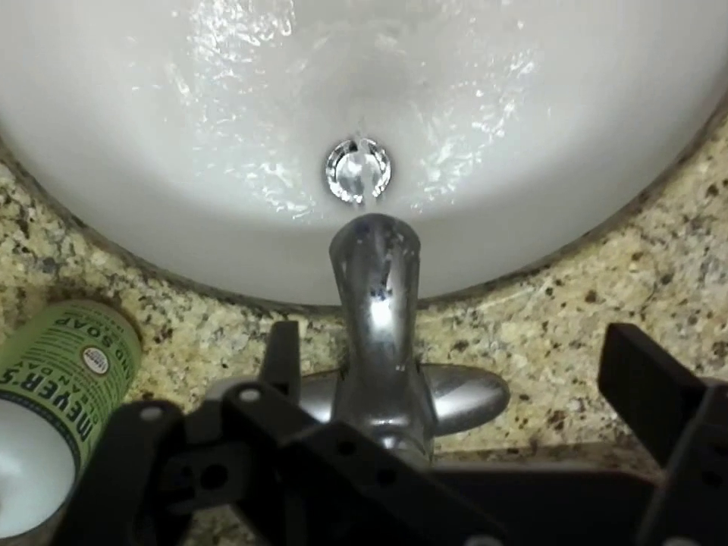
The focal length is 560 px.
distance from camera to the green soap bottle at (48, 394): 238 mm.
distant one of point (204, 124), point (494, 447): Point (494, 447).
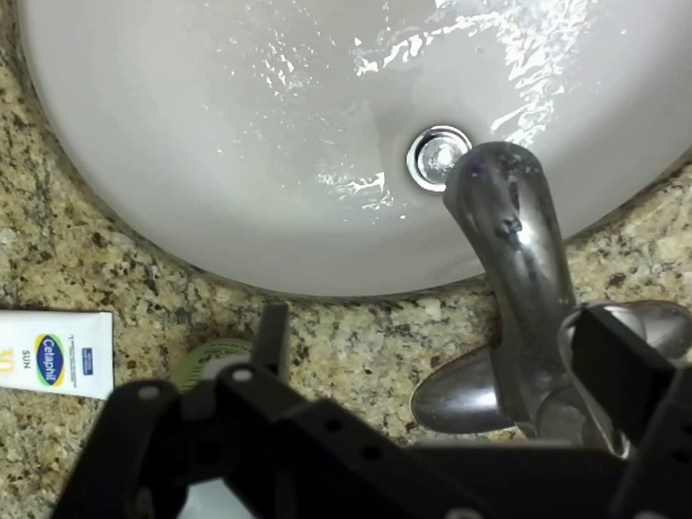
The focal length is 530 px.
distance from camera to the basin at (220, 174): 295 mm.
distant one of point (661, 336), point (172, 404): Point (661, 336).
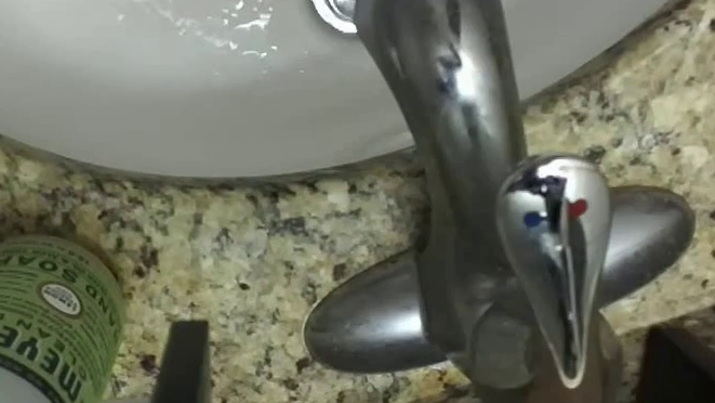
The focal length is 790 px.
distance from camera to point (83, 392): 236 mm.
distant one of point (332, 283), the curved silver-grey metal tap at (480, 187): Point (332, 283).
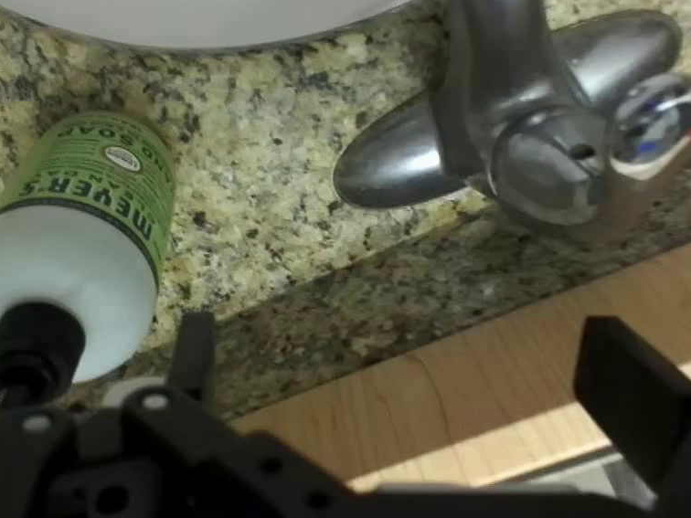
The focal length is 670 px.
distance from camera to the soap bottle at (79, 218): 201 mm.
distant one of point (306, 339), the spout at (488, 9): Point (306, 339).
